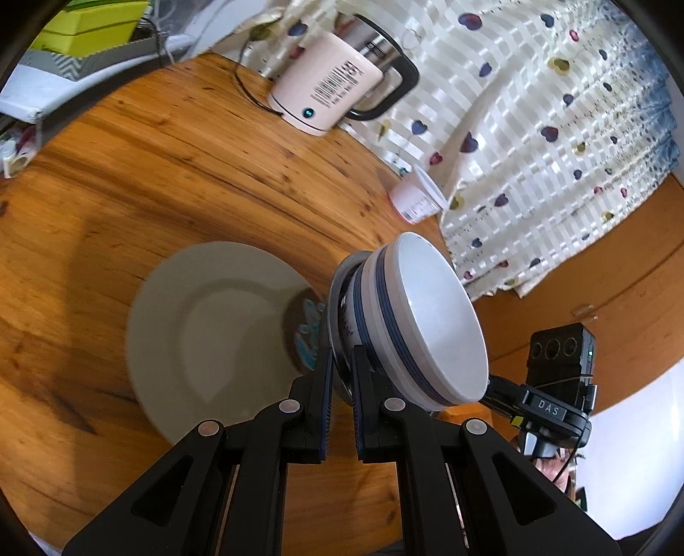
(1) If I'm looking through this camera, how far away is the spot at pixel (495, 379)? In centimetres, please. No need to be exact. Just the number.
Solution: 17
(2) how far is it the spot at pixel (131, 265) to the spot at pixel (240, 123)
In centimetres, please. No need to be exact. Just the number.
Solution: 26
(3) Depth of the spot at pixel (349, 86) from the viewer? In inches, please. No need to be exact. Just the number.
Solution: 14
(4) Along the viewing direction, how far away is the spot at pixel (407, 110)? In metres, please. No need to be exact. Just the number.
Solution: 0.56
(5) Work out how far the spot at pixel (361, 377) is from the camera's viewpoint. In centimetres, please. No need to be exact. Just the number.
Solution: 10
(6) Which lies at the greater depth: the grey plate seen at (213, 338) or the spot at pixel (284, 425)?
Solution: grey plate seen at (213, 338)
